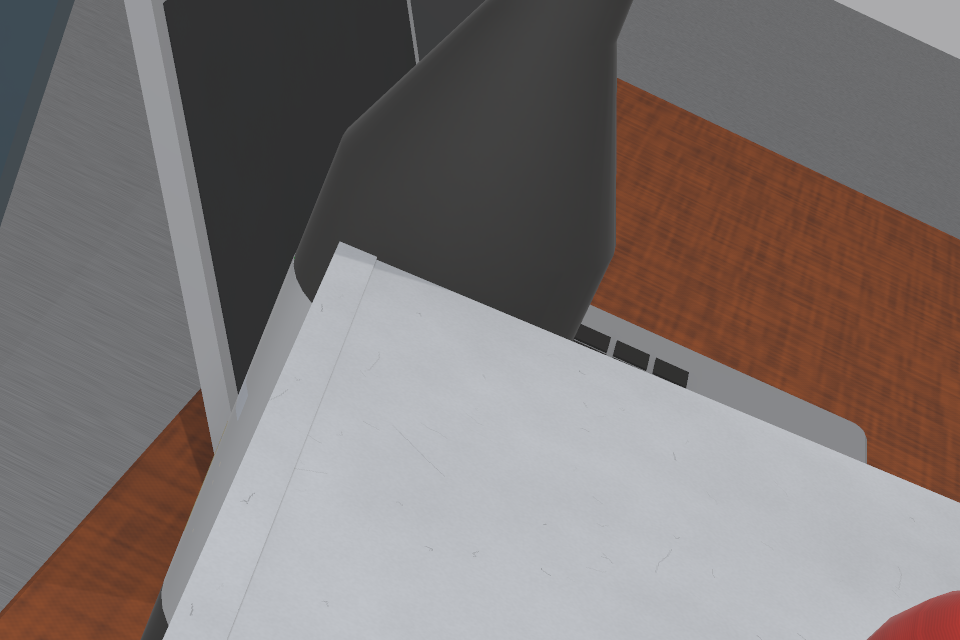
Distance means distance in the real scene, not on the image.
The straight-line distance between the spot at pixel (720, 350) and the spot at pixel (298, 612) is 65 cm.
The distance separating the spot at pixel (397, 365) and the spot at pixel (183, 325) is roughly 193 cm.
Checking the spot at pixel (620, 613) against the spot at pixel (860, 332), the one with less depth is the spot at pixel (620, 613).
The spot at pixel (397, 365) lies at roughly 45 cm from the camera.
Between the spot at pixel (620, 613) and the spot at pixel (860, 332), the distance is 70 cm.
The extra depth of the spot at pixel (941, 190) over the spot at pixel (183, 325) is 160 cm.
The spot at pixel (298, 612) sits 36 cm from the camera.
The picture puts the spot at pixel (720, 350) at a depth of 99 cm.
